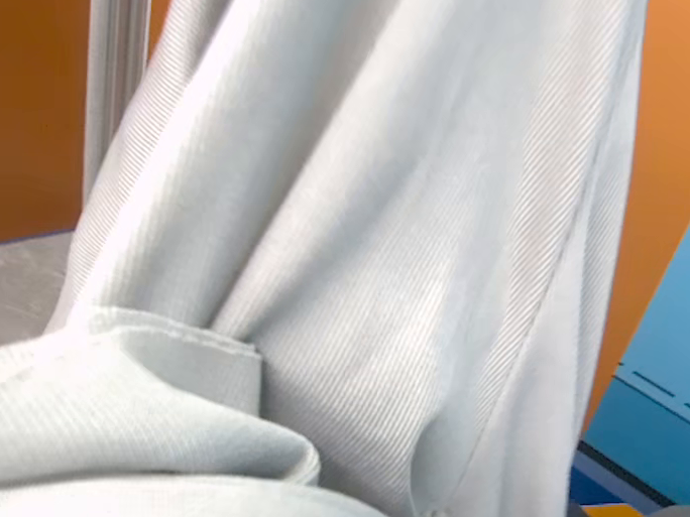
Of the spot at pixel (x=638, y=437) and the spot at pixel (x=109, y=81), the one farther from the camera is the spot at pixel (x=109, y=81).
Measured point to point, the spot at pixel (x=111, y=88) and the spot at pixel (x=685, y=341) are sixty-six centimetres apart.
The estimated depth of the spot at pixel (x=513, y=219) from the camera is fifteen centimetres.
